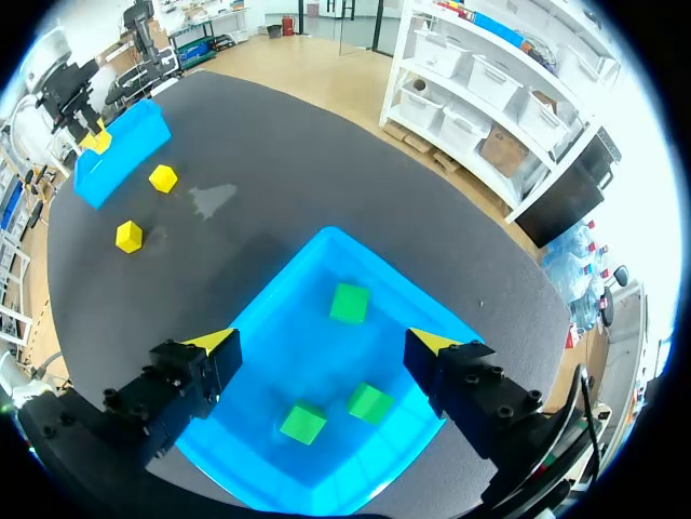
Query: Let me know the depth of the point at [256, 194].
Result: about 277 millimetres
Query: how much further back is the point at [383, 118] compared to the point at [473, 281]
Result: about 1098 millimetres
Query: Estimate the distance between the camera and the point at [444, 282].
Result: about 238 millimetres
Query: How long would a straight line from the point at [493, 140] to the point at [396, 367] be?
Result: about 1439 millimetres
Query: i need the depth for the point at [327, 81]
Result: about 1655 millimetres
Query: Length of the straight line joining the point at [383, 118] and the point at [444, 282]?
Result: about 1469 millimetres
